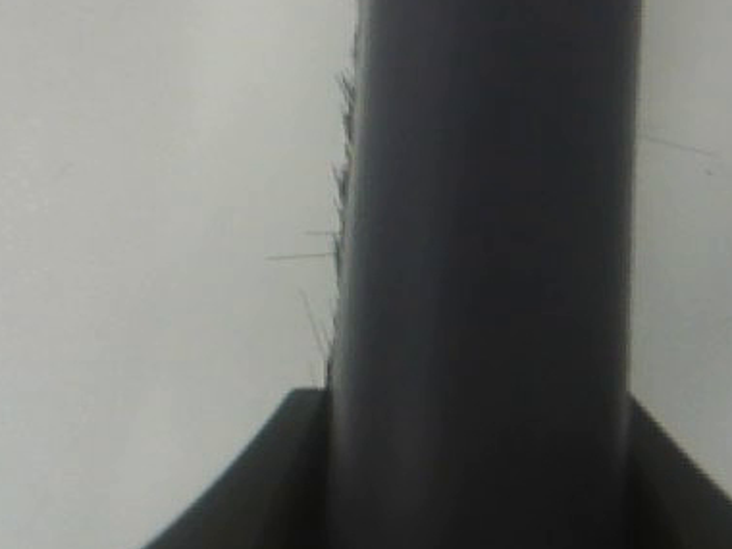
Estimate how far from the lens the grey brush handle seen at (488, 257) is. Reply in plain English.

Looks like 10.1 cm.

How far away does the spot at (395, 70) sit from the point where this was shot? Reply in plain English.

Its depth is about 10.7 cm.

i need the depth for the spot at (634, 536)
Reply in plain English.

Approximately 8.5 cm.

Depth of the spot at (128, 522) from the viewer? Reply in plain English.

24.7 cm.

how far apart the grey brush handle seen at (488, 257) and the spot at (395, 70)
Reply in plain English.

~2.4 cm

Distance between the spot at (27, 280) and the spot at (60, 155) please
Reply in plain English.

approx 3.0 cm

